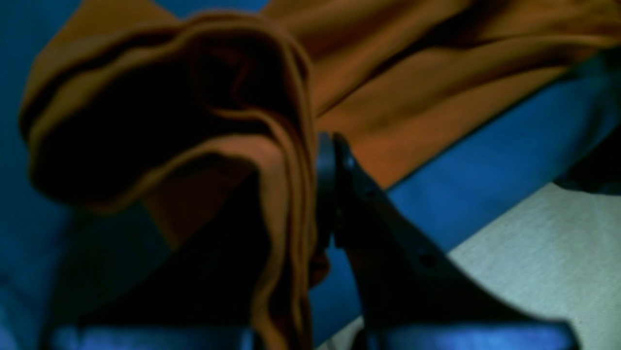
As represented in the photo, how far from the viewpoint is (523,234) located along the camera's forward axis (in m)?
0.998

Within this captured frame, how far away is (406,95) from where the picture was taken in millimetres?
178

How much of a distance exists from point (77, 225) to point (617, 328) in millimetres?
1665

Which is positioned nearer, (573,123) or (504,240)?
(573,123)

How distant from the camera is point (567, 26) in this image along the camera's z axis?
0.180 metres

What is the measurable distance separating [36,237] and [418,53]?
0.302 meters

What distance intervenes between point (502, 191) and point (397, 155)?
0.302ft

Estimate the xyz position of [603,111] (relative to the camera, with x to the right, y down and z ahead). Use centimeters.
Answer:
(22.7, -5.2, 20.3)

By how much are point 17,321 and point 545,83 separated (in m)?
0.434

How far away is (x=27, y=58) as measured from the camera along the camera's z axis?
0.188 m

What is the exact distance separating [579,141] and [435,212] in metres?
0.129

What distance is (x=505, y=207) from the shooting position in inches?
7.90

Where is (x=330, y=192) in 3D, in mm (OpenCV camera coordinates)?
(6, 5, 100)

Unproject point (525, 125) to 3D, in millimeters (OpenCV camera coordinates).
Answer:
(161, -40, 201)

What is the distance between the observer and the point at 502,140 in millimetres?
200

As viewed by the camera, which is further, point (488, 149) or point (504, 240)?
point (504, 240)

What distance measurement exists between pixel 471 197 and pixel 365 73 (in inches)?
4.83

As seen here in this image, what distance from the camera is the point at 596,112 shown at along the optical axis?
0.203 m

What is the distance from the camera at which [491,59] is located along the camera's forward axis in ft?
0.575

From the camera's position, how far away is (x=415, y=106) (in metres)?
0.181

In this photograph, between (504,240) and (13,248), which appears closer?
(13,248)
